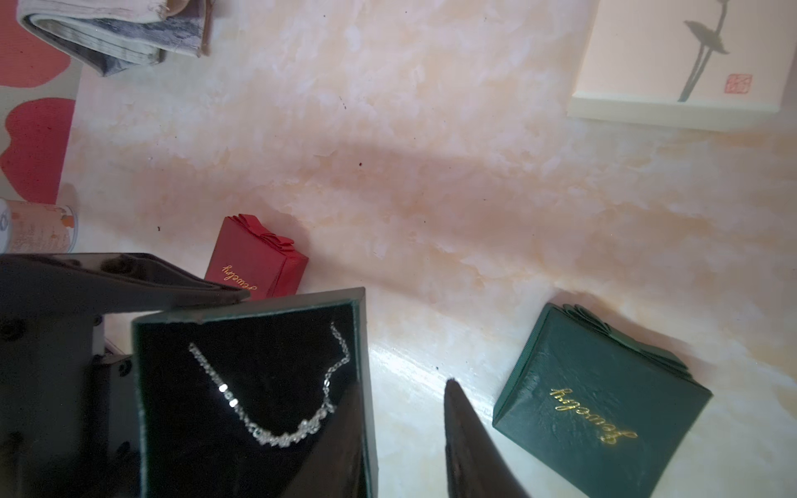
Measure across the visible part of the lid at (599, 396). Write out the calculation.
True size ~ 8.7 cm
Edge pixels: (554, 471), (634, 340)
Size in the image = sqrt((634 - 554)**2 + (471 - 340)**2) = 153 px
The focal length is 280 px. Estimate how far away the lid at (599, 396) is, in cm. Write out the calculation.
Distance = focal length * true size / size in the image = 280 * 8.7 / 153 = 15.9 cm
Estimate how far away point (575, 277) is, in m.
0.19
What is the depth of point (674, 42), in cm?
15.0
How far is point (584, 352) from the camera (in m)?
0.17
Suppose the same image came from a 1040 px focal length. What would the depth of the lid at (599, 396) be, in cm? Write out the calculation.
Distance = focal length * true size / size in the image = 1040 * 8.7 / 153 = 59.1 cm
